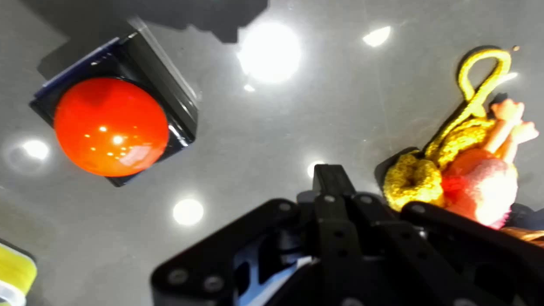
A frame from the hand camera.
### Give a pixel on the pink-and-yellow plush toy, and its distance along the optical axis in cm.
column 464, row 175, 38.6cm

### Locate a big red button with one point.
column 111, row 127

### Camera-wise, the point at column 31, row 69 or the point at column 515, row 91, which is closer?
the point at column 31, row 69

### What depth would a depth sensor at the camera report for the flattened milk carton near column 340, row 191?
no flattened milk carton in this image

